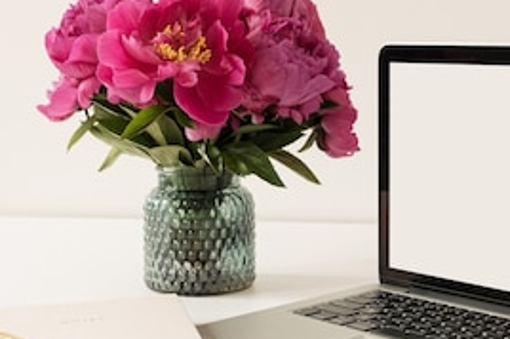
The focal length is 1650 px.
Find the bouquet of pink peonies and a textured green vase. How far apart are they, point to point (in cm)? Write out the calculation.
Bouquet of pink peonies: at (202, 77), depth ≈ 122.0 cm
Textured green vase: at (198, 233), depth ≈ 131.6 cm
Difference across the image ≈ 12.0 cm
Depth difference = 131.6 − 122.0 = 9.6 cm
Total distance = √(difference across the image² + depth difference²) = √(12.0² + 9.6²) = 15.4 cm
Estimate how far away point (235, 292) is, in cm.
133.4
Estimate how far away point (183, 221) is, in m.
1.31
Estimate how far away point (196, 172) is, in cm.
131.8
